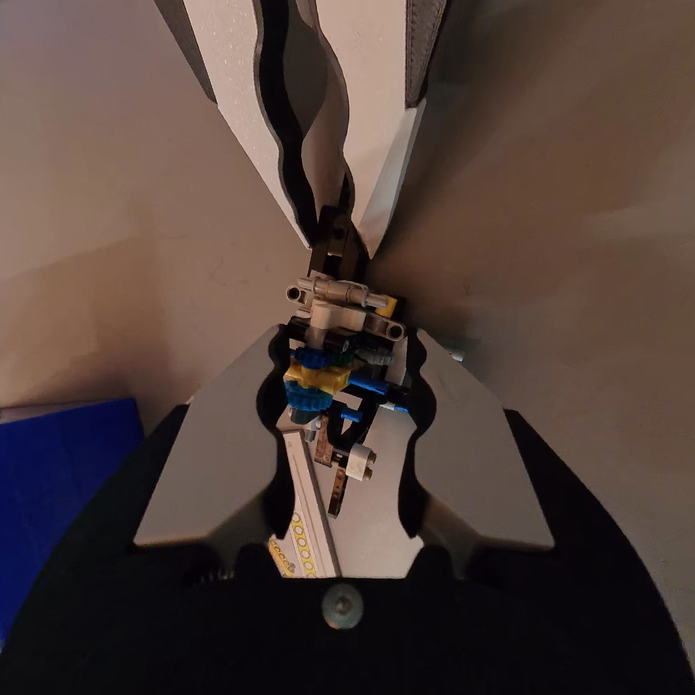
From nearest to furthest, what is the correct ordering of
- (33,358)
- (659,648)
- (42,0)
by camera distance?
(659,648) < (42,0) < (33,358)

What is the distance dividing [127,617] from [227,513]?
2.0cm

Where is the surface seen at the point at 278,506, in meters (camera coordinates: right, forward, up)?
(-0.014, 0.070, -0.033)

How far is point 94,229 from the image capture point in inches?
9.41

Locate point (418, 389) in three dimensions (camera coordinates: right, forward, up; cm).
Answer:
(2.2, 10.7, -1.3)

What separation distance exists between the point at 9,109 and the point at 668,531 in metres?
0.454

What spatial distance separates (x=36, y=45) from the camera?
0.769 ft

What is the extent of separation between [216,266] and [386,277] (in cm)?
10.3

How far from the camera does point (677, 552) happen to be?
13.9 centimetres

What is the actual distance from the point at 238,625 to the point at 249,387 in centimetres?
6.2

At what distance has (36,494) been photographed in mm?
180

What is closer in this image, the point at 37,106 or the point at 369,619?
the point at 369,619

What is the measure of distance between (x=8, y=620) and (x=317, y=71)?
11.39 inches

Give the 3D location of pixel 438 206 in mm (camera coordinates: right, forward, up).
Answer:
(41, 159, 62)

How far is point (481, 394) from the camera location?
0.098 meters

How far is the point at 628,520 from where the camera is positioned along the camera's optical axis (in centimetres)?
14.5

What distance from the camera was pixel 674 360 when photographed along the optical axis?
0.438 feet

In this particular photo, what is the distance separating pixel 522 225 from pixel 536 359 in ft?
0.187

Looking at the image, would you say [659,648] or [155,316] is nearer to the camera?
[659,648]

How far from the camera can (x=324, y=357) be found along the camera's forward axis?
0.128 metres

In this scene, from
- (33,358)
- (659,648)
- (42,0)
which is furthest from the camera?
(33,358)

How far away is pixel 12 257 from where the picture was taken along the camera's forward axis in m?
0.276

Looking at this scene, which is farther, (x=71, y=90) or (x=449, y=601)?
(x=71, y=90)
